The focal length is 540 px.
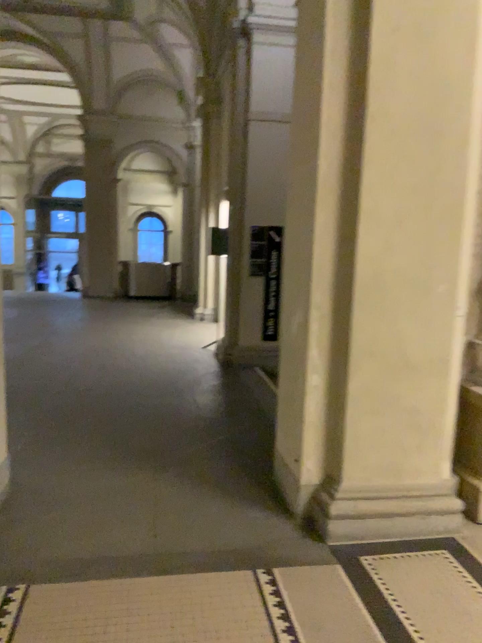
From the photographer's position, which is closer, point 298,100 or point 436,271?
point 436,271

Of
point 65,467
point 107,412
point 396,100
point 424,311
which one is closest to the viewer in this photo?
point 396,100

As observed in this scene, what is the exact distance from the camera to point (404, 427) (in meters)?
2.95

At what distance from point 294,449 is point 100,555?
123 centimetres

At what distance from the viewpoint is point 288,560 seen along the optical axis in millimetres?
2660

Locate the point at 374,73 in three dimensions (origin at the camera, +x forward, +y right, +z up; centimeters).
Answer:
(266, 67, 120)

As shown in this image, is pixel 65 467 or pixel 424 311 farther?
pixel 65 467

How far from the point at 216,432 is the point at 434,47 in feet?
10.4

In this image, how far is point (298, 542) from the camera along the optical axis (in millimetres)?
2832

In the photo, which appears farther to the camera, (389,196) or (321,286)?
(321,286)

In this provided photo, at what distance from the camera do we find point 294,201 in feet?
10.4

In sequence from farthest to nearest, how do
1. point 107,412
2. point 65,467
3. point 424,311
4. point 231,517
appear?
point 107,412
point 65,467
point 231,517
point 424,311

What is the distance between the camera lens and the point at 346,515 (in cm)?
288

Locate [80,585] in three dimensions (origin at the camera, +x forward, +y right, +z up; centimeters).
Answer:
(240, -71, -121)

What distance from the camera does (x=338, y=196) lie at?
9.41ft

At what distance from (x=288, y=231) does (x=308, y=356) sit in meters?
0.77

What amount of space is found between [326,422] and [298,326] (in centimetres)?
57

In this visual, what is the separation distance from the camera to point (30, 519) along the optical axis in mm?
2945

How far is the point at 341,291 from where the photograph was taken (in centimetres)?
294

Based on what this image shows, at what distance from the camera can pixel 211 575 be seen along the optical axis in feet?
8.22

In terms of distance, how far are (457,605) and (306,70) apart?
2796 mm

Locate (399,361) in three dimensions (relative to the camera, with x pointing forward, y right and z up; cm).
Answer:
(290, 86, -26)

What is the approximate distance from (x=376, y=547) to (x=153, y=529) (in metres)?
1.19
